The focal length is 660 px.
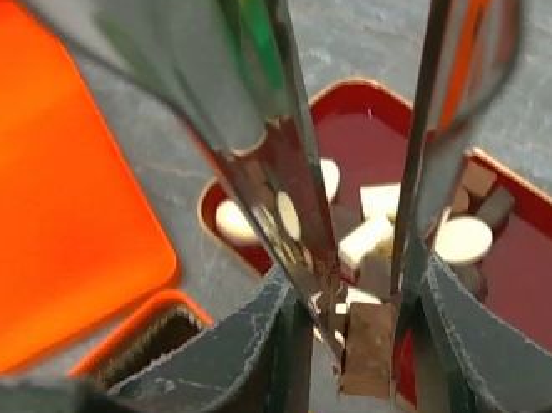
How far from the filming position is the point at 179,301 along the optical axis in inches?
14.20

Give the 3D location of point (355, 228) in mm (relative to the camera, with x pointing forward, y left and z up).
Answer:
(410, -50, -13)

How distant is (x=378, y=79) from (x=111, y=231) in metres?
0.224

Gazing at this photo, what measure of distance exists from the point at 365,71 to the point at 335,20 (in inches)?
2.43

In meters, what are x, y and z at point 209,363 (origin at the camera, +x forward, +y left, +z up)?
(0.088, 0.008, -0.020)

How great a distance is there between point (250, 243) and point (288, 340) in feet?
1.071

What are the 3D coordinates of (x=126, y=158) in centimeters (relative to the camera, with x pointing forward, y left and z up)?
(48.1, 10.4, 3.5)

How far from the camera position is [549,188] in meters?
0.435

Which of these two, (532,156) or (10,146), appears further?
(10,146)

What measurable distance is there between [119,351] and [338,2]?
342mm

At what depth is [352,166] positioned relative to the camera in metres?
0.454

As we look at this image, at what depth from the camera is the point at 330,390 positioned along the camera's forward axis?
0.378 meters

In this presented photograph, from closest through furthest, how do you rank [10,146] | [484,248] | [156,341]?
[156,341] < [484,248] < [10,146]

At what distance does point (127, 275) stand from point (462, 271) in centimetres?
20.9

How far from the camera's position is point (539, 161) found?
0.447m

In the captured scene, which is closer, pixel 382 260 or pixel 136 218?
pixel 382 260

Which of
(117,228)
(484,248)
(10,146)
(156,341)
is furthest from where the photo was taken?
(10,146)

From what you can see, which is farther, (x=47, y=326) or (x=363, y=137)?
(x=363, y=137)

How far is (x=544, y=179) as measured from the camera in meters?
0.439

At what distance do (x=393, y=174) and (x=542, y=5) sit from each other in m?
0.225

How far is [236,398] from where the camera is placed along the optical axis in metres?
0.072

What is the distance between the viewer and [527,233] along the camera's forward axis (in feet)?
1.361

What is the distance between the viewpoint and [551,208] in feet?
1.335
